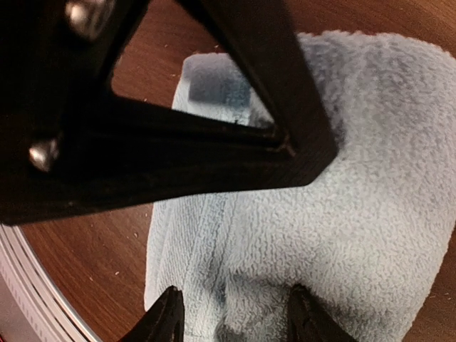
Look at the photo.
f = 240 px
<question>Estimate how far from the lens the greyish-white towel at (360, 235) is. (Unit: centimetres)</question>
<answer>8.3</answer>
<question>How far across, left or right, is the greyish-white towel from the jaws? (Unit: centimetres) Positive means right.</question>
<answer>4.8</answer>
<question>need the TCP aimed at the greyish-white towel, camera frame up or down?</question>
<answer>up</answer>
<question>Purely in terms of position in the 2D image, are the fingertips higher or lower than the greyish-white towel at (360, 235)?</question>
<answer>lower</answer>
